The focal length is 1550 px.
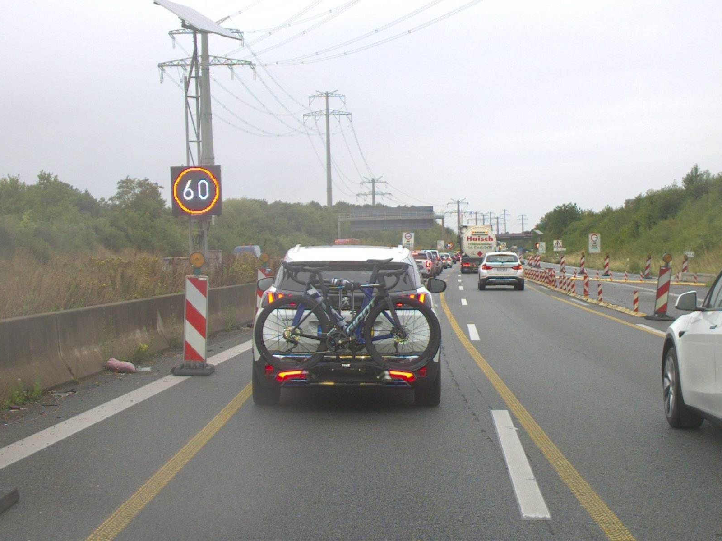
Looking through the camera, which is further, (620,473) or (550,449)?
(550,449)

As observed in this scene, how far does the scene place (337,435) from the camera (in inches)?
520

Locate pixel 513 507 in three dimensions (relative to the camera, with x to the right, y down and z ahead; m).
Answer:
(0.91, 1.41, 9.21)

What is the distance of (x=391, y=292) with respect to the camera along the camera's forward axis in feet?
44.1

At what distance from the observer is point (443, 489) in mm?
9923

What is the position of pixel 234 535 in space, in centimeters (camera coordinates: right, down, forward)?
(-67, 141, 825)

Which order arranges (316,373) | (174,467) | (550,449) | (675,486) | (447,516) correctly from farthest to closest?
1. (316,373)
2. (550,449)
3. (174,467)
4. (675,486)
5. (447,516)

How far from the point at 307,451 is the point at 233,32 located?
24.3 meters

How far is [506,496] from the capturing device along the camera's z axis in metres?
9.71

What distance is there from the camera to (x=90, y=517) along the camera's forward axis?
28.8ft

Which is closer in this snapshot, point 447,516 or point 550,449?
point 447,516

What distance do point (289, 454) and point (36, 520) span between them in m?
3.05

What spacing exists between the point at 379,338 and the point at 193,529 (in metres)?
5.29

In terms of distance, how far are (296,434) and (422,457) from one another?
1786 mm

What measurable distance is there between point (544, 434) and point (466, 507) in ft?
12.6

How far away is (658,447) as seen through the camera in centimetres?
1202

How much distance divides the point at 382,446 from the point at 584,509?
3159mm

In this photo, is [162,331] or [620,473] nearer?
[620,473]

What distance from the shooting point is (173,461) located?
11170mm

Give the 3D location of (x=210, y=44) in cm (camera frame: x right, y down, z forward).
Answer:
(-341, -511, 3517)

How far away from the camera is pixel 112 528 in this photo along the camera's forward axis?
8.48 metres

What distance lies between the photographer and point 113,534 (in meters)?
8.28

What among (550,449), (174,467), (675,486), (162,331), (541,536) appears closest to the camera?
(541,536)
